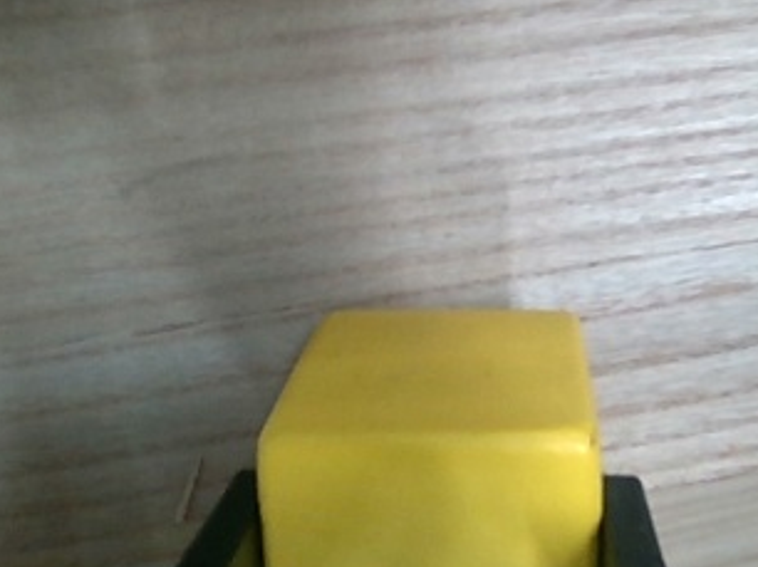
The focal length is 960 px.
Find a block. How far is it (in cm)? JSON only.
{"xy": [432, 511], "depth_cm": 13.9}
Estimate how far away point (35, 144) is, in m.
0.190
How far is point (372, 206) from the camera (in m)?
0.200
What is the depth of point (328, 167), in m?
0.197
